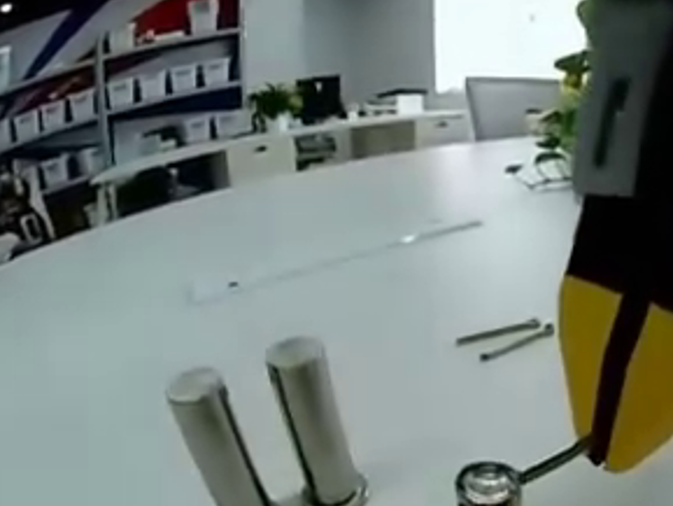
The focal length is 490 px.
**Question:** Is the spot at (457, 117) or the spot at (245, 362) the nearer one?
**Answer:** spot at (245, 362)

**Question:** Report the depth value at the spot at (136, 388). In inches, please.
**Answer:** 11.2

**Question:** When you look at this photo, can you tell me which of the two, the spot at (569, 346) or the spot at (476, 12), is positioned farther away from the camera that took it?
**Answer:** spot at (476, 12)

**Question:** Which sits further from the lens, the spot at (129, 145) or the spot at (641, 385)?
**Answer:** spot at (129, 145)

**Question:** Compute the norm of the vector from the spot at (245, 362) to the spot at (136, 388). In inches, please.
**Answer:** 2.9

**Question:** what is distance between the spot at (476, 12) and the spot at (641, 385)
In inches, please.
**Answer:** 169.5

